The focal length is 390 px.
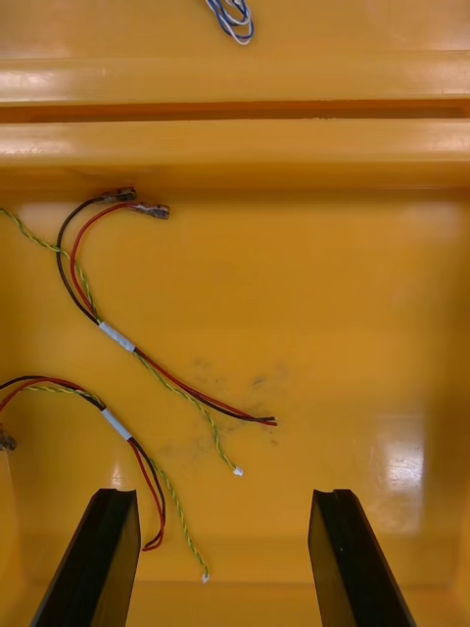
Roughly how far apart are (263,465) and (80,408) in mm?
119

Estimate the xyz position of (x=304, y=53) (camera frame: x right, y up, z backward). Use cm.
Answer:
(3.8, 12.7, -18.6)

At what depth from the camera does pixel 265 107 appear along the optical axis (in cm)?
13.6

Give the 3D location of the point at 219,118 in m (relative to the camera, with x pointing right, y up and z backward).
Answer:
(-0.002, 0.070, -0.138)

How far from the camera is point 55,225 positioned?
0.684 ft

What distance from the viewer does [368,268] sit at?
0.211 metres

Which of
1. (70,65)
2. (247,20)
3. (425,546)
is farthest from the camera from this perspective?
(425,546)

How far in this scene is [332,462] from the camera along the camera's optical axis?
240mm

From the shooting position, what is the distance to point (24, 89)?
13.5 cm

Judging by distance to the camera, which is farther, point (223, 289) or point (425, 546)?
point (425, 546)

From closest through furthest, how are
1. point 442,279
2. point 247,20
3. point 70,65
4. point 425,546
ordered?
point 70,65 → point 247,20 → point 442,279 → point 425,546

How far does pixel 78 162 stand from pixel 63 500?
0.217 meters

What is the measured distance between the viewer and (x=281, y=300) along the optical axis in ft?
0.708

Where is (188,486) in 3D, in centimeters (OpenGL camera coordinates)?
(-2.4, -11.1, -24.6)

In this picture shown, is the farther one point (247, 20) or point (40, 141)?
point (247, 20)

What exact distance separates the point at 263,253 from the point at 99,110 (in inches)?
4.16

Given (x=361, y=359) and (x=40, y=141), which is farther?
(x=361, y=359)

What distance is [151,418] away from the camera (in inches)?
9.25

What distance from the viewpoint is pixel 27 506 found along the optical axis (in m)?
0.254

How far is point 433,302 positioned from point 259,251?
0.102 metres

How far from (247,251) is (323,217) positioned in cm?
4.4

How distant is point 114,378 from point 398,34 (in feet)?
0.764

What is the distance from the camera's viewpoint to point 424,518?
0.820 ft
